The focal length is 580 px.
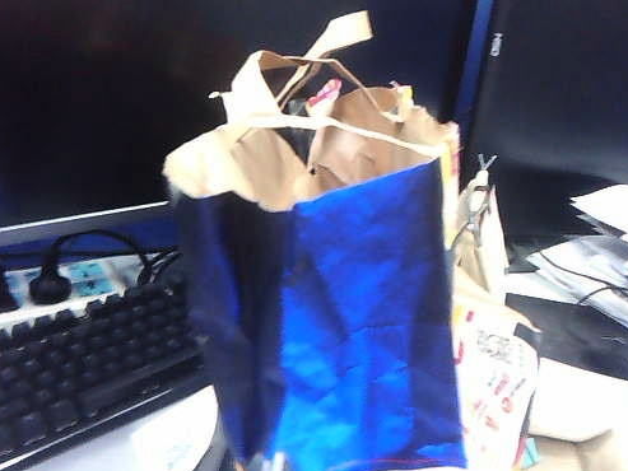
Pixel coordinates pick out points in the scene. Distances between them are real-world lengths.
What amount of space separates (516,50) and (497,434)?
525mm

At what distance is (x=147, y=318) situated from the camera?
1.888 feet

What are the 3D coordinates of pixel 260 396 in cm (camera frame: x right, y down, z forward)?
(-2.5, 7.4, 26.7)

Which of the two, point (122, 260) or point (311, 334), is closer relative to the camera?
point (311, 334)

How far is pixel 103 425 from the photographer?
0.481 m

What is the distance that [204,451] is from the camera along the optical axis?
0.447m

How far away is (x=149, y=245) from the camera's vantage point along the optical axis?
72.8 cm

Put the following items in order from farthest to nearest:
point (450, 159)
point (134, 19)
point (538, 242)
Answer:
point (538, 242), point (134, 19), point (450, 159)

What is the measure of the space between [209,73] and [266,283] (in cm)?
36.6

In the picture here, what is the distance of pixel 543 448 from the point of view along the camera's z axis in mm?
505

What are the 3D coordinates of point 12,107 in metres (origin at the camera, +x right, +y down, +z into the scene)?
(-0.236, -0.100, 0.460)

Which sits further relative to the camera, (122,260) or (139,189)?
(122,260)

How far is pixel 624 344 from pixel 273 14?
1.702 feet

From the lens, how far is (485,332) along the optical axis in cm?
48.8

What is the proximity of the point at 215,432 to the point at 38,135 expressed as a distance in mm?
279

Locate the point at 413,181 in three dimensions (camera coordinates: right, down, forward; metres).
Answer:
(0.040, -0.022, 0.230)

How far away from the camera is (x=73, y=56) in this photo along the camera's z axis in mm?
474

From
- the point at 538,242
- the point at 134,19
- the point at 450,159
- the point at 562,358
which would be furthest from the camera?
the point at 538,242

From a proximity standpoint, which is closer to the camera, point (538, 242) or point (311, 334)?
point (311, 334)

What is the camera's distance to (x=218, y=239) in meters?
0.256

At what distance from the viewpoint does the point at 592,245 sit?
32.95 inches

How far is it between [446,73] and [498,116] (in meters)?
0.094

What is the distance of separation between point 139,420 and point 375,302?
13.34 inches
